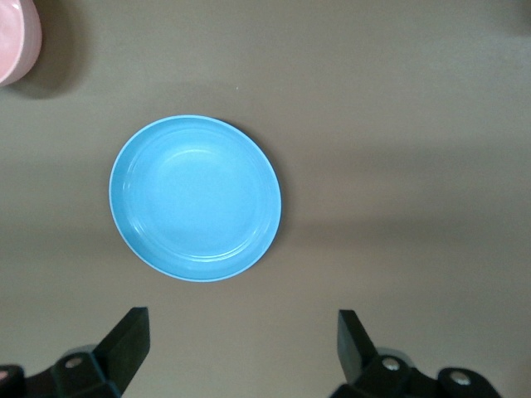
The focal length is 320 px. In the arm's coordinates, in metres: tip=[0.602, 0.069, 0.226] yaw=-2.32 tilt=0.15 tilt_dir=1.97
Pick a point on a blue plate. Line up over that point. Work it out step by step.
Blue plate: pixel (195, 196)
Going straight down, the gripper lands at: (267, 204)
Error right in the image ≈ -0.087 m
Error up in the image ≈ 0.007 m
Image right, in the arm's axes = (cos(yaw), sin(yaw)) = (cos(-2.32), sin(-2.32)) = (-0.681, -0.732)
Image up, in the arm's axes = (-sin(yaw), cos(yaw)) = (0.732, -0.681)
Move = error right × image right + error up × image up = -0.087 × (-0.681, -0.732) + 0.007 × (0.732, -0.681) = (0.064, 0.059) m
Goal = tip + move = (0.602, 0.069) + (0.064, 0.059) = (0.666, 0.128) m
Distance to move = √(0.064² + 0.059²) = 0.087 m
Lined up to begin with (within 0.02 m)? 0.087 ≥ 0.02, so no
